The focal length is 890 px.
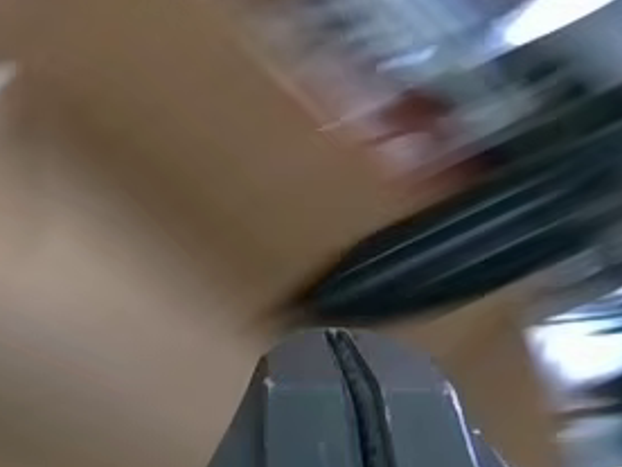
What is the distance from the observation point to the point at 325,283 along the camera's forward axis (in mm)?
183

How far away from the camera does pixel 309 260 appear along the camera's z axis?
185 millimetres

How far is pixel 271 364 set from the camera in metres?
0.081

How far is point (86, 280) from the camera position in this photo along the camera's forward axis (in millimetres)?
160

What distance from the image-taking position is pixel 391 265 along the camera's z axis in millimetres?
177

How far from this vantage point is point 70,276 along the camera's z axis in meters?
0.158

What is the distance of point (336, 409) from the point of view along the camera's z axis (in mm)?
72
